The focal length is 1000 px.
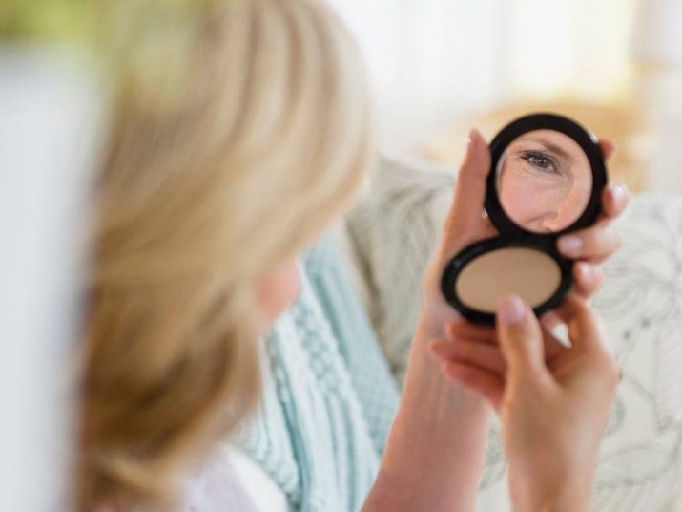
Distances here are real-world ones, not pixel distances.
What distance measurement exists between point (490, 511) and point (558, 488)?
1.60 ft

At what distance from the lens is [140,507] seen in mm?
629

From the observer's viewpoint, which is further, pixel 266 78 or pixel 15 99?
pixel 266 78

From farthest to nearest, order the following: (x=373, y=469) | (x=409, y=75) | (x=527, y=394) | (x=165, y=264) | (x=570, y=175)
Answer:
(x=409, y=75) > (x=373, y=469) > (x=570, y=175) > (x=527, y=394) > (x=165, y=264)

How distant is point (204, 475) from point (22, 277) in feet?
1.43

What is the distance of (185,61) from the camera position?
0.50 m

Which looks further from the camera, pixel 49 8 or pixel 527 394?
pixel 527 394

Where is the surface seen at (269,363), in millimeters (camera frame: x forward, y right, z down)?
(1029, -73, 110)

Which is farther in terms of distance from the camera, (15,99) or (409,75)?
(409,75)

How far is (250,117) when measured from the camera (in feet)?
1.68

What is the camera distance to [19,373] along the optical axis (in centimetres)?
44

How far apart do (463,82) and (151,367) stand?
3249mm

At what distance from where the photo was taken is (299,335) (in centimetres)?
112

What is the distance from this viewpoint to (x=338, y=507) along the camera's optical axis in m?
1.02

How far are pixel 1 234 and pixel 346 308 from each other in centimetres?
81

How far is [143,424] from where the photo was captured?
0.56m

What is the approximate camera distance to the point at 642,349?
116 cm

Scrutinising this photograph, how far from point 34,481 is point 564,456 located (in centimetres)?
34

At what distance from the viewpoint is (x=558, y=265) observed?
2.46 feet

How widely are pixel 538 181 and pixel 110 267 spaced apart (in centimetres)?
43

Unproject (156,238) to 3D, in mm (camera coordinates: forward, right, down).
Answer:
(499, -91, -9)

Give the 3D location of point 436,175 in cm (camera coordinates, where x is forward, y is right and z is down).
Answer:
(129, 12, -10)

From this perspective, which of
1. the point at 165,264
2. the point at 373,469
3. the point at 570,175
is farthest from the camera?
the point at 373,469
